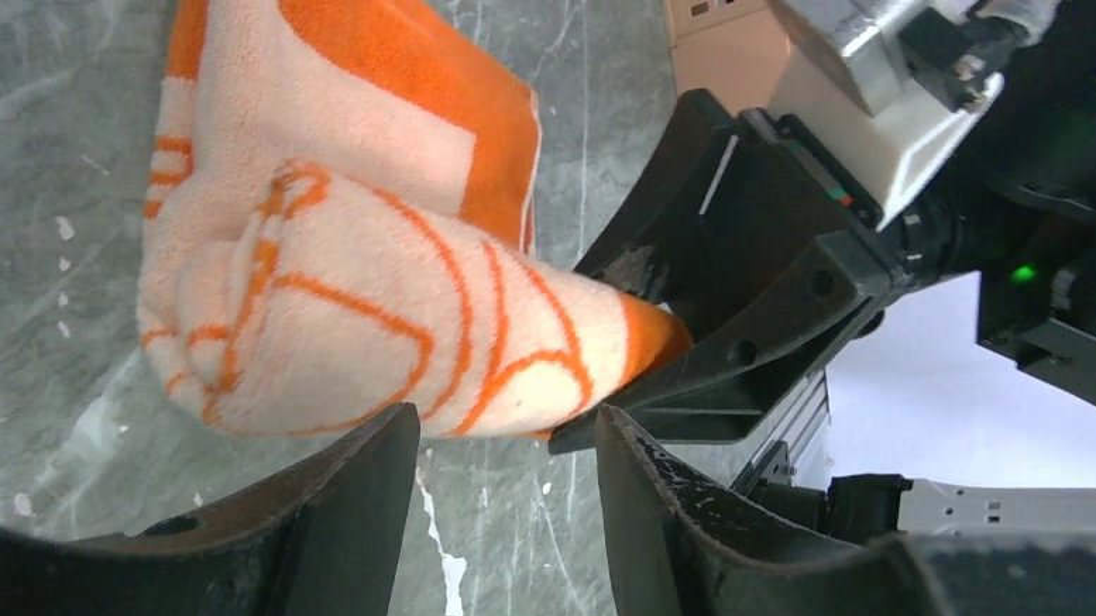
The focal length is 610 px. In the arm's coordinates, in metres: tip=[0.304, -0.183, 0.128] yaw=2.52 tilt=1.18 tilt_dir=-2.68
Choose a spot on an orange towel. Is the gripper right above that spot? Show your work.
Orange towel: pixel (349, 292)
Spot straight below the gripper: (437, 409)
Offset right in the image ≈ -0.028 m
Offset up in the image ≈ 0.029 m
Image right, in the arm's axes = (cos(yaw), sin(yaw)) = (cos(2.52), sin(2.52)) = (-0.813, 0.582)
Image up, in the arm's axes = (-sin(yaw), cos(yaw)) = (-0.582, -0.813)
Move = offset right × image right + offset up × image up = -0.028 × (-0.813, 0.582) + 0.029 × (-0.582, -0.813) = (0.006, -0.040) m
Target = tip + move = (0.304, -0.183) + (0.006, -0.040) = (0.310, -0.223) m
Distance to move = √(0.006² + (-0.040)²) = 0.040 m
Lined up (within 0.02 m)? 0.040 ≥ 0.02, so no
